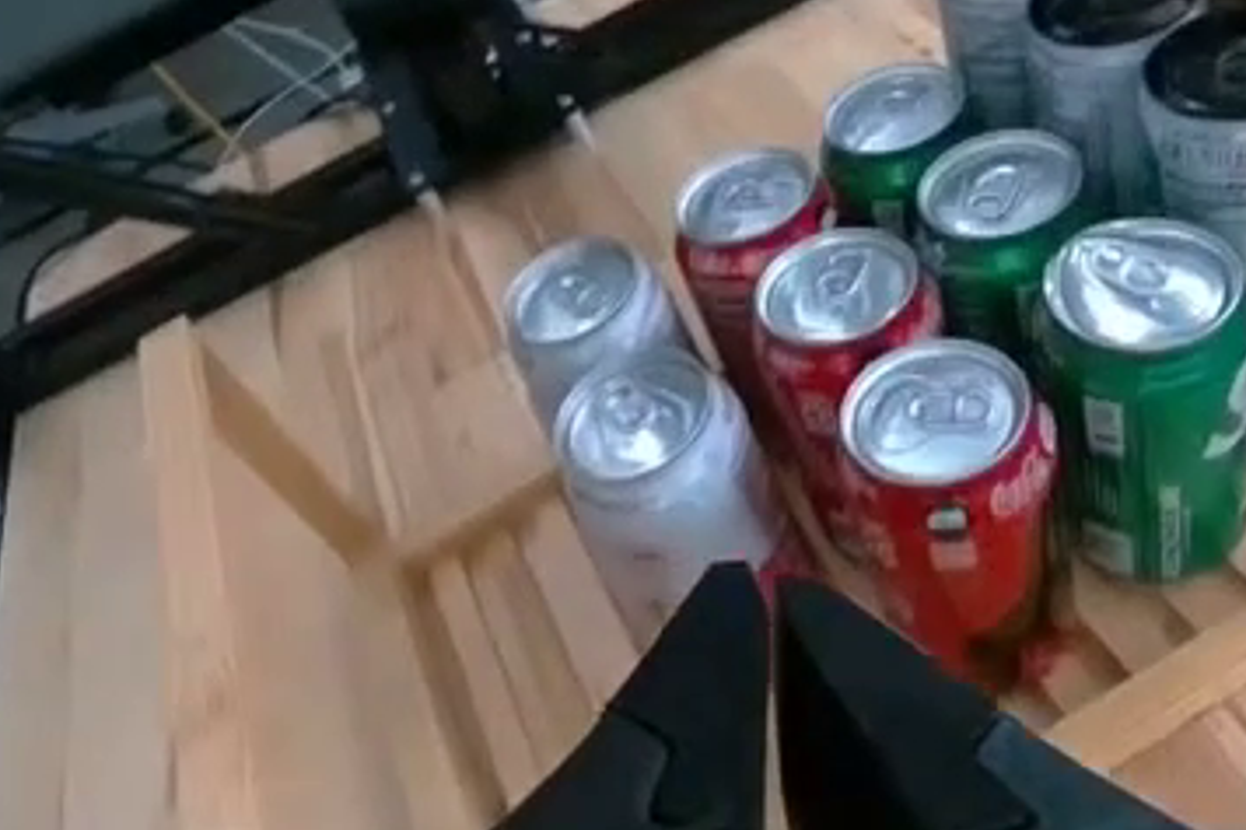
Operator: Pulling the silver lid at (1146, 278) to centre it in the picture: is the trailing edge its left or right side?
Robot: right
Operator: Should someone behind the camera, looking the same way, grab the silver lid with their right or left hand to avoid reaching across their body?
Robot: right
